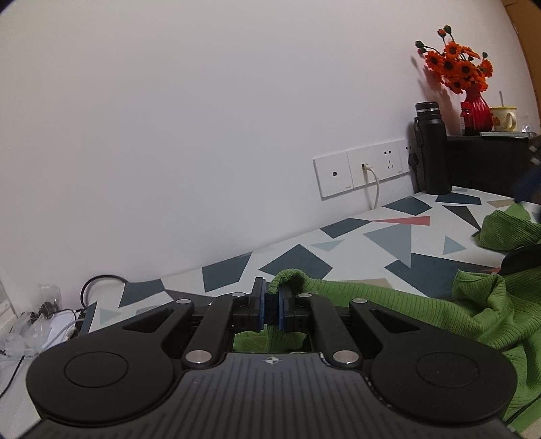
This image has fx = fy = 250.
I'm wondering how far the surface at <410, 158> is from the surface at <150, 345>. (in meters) They're about 0.714 m apart.
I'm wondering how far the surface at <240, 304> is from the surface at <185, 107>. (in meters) They're about 0.467 m apart.
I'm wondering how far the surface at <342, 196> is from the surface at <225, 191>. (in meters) They're about 0.270 m apart.
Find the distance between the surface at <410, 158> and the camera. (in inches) Around 23.6 in.
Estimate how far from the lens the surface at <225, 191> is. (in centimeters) The surface at <225, 191> sits about 51.0 cm away.
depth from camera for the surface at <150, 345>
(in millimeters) Somewhere near 61 mm.
